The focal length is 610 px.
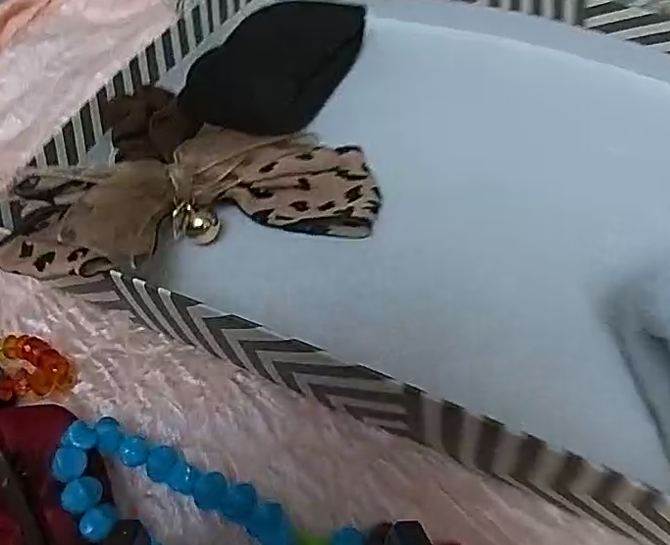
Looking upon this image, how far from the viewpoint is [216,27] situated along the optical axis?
306mm

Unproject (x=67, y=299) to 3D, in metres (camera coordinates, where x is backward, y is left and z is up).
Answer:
(-0.223, 0.105, -0.008)

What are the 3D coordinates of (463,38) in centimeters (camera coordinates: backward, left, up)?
(-29.7, -6.9, 12.3)

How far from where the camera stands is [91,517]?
0.14 metres

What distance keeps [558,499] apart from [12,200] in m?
0.19

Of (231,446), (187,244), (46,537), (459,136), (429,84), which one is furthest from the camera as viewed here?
(429,84)

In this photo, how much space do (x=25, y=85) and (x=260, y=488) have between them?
327 millimetres

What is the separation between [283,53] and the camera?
250 millimetres

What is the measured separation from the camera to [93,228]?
0.18 m

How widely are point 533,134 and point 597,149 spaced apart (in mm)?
28

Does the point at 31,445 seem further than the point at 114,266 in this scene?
No

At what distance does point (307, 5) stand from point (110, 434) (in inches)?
8.60

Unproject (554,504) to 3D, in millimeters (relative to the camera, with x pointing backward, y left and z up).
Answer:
(-145, -60, -58)

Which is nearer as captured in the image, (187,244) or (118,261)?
(118,261)

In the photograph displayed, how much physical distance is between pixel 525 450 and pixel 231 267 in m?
0.13

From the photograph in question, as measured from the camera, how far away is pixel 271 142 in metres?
0.23

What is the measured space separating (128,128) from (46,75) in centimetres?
16.9

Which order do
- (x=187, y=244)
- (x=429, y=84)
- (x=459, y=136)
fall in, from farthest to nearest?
1. (x=429, y=84)
2. (x=459, y=136)
3. (x=187, y=244)

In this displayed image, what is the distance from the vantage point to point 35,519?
0.14 metres

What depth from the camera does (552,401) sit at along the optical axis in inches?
6.60

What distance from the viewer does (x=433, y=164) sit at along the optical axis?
238 millimetres

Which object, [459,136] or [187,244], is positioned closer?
[187,244]

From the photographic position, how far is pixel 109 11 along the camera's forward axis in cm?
40.9
